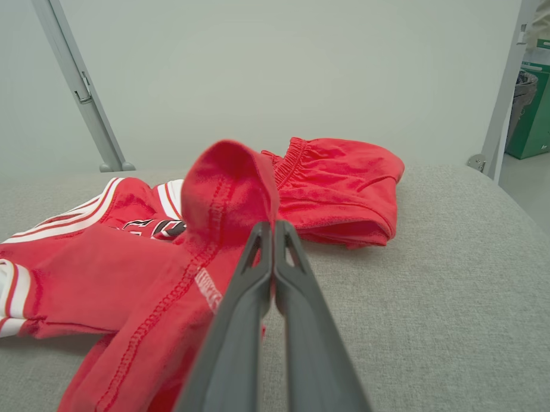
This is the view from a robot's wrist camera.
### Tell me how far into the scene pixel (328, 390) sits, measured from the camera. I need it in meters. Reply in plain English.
Relative to the camera, pixel (328, 390) sits at a depth of 0.054 m.

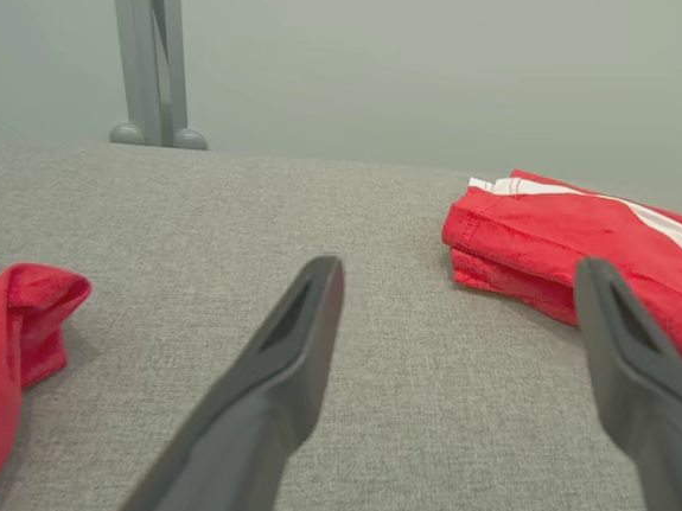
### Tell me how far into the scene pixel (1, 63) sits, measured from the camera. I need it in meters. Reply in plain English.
Relative to the camera, pixel (1, 63) sits at a depth of 0.683 m.

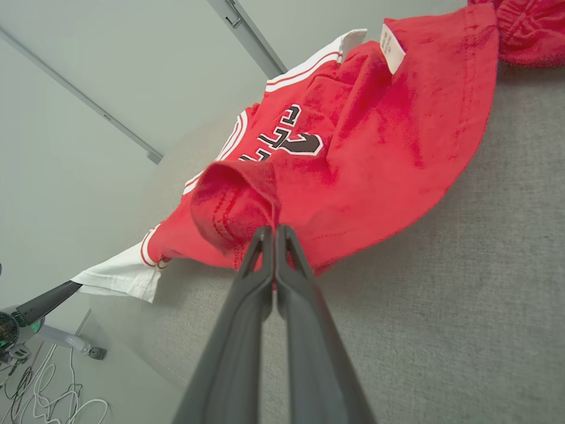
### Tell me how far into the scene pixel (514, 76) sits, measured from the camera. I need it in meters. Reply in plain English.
Relative to the camera, pixel (514, 76) sits at a depth of 0.193 m.

